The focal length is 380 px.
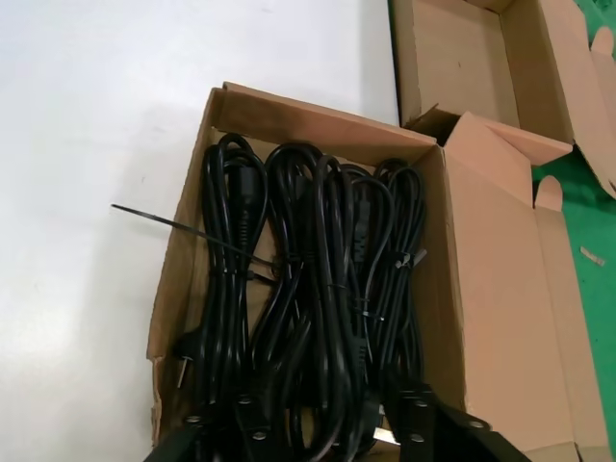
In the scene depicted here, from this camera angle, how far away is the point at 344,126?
29.3 centimetres

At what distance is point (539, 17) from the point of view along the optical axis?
45.5 cm

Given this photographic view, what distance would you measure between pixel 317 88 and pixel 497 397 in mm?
306

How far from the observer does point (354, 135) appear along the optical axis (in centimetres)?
30.3

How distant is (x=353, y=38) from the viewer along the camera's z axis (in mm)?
392

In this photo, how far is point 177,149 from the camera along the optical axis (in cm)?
28.6

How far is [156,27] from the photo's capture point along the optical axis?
0.31m

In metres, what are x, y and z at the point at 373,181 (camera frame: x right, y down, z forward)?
(0.052, -0.043, 0.308)

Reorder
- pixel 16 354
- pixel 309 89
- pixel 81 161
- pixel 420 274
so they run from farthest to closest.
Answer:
pixel 309 89 > pixel 420 274 > pixel 81 161 > pixel 16 354

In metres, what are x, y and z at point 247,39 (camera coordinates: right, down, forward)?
(-0.057, -0.177, 0.342)

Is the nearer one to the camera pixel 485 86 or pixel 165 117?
pixel 165 117

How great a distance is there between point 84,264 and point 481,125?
0.34 m

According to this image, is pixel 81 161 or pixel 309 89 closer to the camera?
pixel 81 161

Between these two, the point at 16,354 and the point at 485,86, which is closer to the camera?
the point at 16,354

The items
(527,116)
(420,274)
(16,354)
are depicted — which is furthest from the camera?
(527,116)

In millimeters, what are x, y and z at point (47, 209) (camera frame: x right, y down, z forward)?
(-170, -16, 241)

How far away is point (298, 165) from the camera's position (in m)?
0.30

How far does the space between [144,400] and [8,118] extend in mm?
206

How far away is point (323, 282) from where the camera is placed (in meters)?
0.24

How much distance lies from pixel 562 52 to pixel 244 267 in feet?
1.56

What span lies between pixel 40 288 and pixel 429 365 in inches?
10.53

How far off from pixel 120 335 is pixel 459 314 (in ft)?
0.75

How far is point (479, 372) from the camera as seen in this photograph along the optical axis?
0.934ft
